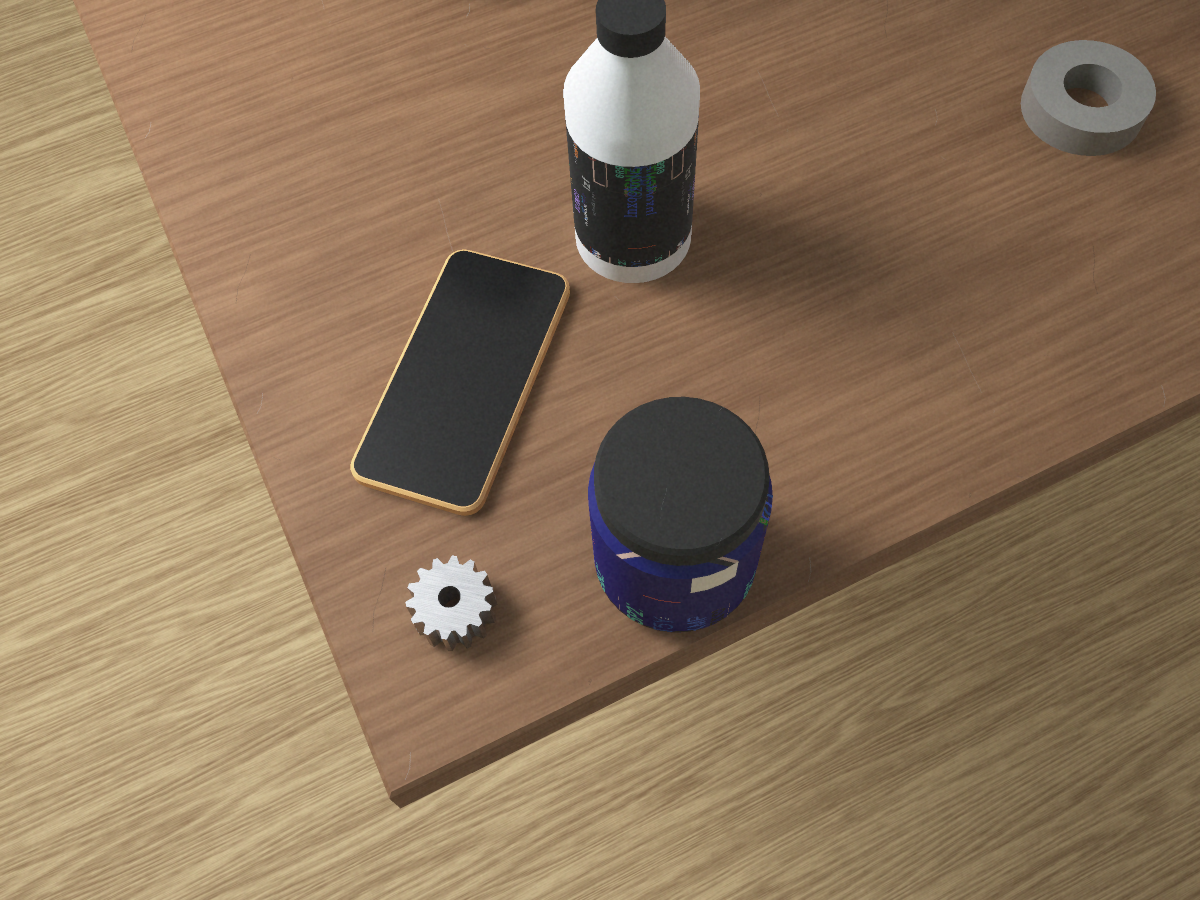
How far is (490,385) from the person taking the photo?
0.588 m

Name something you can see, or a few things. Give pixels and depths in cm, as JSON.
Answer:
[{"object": "gear", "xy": [448, 589], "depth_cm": 53.5}]

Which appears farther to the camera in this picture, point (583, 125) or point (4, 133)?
point (4, 133)

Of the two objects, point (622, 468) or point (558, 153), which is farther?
point (558, 153)

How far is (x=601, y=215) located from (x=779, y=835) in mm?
808

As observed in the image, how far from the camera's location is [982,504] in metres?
0.562

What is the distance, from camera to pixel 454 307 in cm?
61.0

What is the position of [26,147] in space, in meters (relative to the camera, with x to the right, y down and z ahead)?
(-0.795, -0.419, 1.613)

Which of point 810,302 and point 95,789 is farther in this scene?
point 95,789

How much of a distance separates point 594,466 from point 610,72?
0.176 m

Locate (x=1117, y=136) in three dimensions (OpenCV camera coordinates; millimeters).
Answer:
(284, -172, 638)

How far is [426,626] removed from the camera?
52.3cm

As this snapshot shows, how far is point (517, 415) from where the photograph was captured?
1.910 ft

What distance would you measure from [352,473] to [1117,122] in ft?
1.483

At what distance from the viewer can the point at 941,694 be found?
123.7cm

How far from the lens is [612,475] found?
18.34 inches

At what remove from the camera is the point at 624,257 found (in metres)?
0.602
